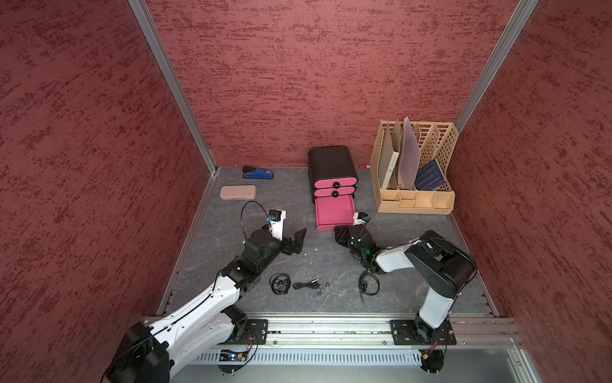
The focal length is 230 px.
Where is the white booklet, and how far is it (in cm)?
(395, 156), 88.0 cm
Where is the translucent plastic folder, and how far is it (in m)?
(409, 159), 1.049 m
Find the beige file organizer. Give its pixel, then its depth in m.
(409, 161), 1.040 m
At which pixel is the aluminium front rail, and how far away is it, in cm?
(362, 333), 76.8 cm
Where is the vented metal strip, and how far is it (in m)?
(255, 357), 0.715 m
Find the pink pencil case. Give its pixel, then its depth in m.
(227, 192), 1.104 m
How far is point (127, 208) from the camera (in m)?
0.70
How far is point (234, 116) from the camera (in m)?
1.03
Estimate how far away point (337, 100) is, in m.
0.97
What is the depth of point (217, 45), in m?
0.81
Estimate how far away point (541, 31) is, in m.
0.69
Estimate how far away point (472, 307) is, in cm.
81.3
